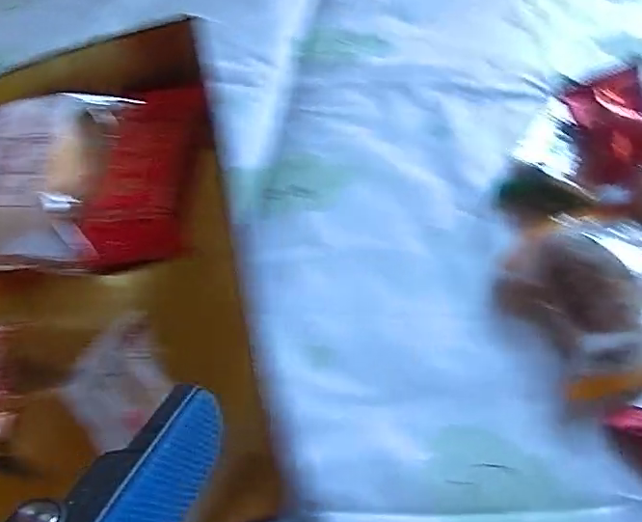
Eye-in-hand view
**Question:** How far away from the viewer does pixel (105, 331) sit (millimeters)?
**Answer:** The depth is 263 mm.

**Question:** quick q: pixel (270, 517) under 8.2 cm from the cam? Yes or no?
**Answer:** no

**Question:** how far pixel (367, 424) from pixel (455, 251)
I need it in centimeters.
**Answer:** Just about 9.4 cm.

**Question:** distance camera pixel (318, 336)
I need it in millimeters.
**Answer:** Roughly 249 mm from the viewpoint.

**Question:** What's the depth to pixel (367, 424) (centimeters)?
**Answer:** Estimated at 22.4 cm.

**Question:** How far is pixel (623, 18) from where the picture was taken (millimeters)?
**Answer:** Approximately 386 mm.

